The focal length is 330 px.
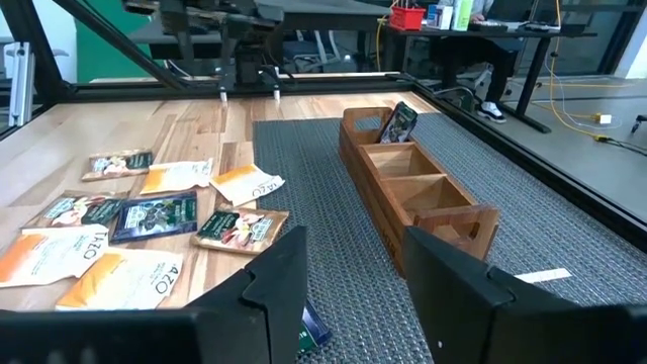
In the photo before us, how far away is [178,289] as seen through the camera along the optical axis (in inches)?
10.16

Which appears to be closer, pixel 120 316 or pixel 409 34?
pixel 120 316

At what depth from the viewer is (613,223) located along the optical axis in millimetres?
338

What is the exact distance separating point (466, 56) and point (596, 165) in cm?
133.1

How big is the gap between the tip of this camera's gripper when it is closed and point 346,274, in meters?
0.180

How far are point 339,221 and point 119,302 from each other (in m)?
0.199

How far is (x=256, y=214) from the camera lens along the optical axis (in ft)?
1.109

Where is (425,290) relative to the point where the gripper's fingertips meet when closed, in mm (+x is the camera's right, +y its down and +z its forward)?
(15, 10, -23)

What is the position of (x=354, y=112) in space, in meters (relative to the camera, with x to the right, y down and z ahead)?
(0.035, -0.096, 0.444)

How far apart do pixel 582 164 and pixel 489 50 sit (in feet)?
4.033

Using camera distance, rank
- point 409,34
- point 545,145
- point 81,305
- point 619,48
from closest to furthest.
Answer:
1. point 81,305
2. point 409,34
3. point 545,145
4. point 619,48

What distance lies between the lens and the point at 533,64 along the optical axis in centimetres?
277.5

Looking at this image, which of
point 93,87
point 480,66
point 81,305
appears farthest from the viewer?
point 480,66

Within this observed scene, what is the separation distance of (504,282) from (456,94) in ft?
2.245

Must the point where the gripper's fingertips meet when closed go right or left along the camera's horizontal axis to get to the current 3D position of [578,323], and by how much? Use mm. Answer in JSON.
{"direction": "right", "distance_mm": 21}

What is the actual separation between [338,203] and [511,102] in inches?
140.06

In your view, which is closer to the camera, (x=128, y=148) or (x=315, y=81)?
(x=128, y=148)

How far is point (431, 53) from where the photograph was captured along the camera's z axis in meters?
2.927

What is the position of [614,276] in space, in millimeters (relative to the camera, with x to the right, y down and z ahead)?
(250, 81, 283)

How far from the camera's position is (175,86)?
655 mm

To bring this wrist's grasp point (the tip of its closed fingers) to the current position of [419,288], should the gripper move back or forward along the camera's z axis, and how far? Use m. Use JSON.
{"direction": "back", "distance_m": 0.019}

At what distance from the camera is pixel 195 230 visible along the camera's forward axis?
0.322 m

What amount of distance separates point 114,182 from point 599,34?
5.141 meters

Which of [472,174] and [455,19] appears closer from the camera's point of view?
[472,174]

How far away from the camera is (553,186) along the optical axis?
0.402 m

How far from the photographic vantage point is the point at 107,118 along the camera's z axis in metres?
0.560

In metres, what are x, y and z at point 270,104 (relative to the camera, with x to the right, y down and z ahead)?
(-0.114, -0.155, 0.646)
